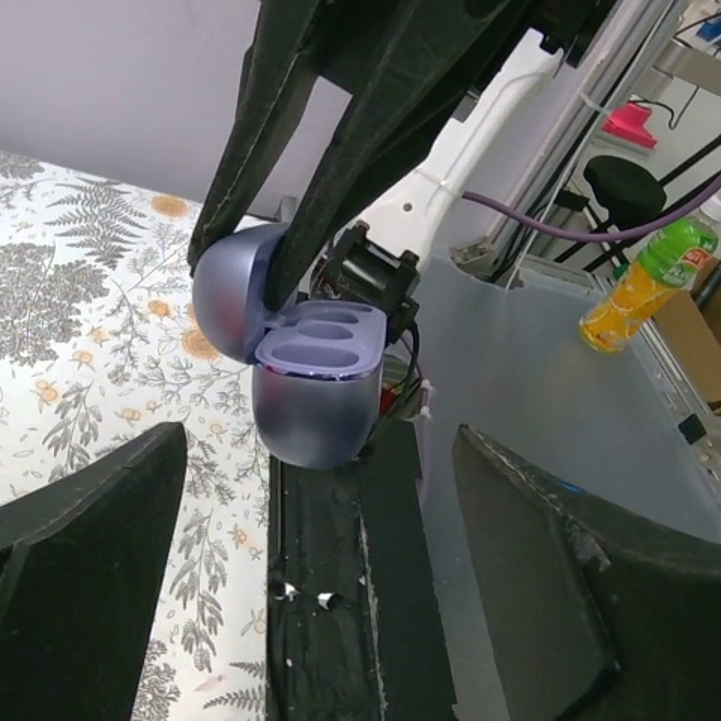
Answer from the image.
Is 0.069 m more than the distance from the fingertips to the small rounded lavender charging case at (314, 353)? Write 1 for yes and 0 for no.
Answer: 1
